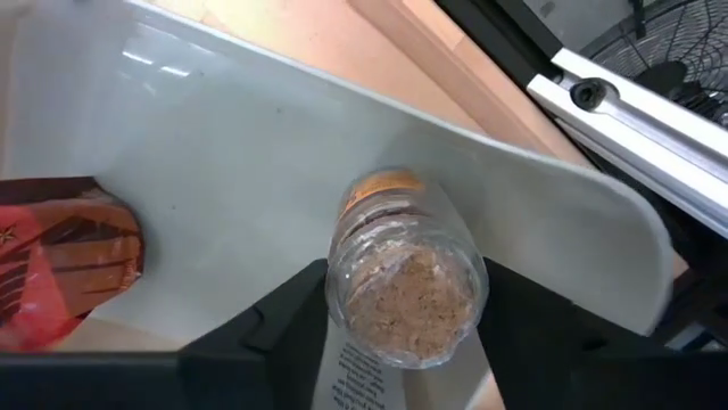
<question>What's the z-distance of the spice jar near (405, 284) from the camera?
a) 14.1 inches
b) 3.2 inches
c) 29.3 inches
d) 6.7 inches</question>
<answer>b</answer>
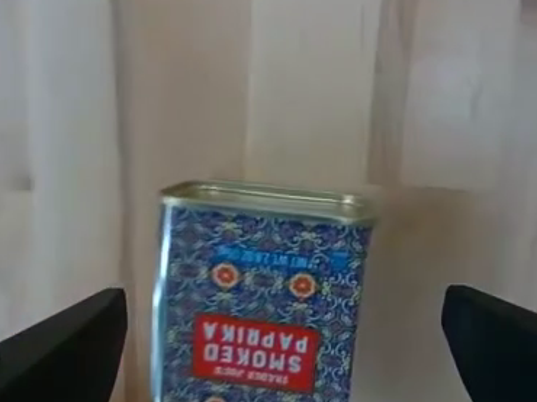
<question>What's the z-distance of the smoked paprika tin near (260, 322) from the camera?
a) 1.5 inches
b) 2.9 inches
c) 10.2 inches
d) 5.4 inches</question>
<answer>d</answer>
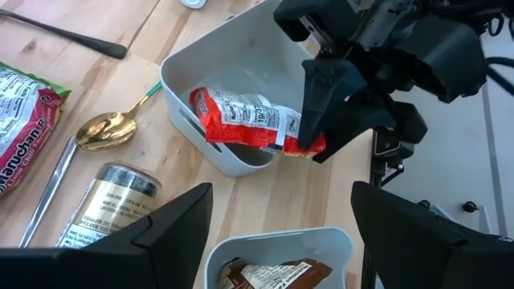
<question>What's the z-distance of the tub near (241, 66) from the camera?
a) 19.9 inches
b) 28.2 inches
c) 10.0 inches
d) 14.1 inches</question>
<answer>d</answer>
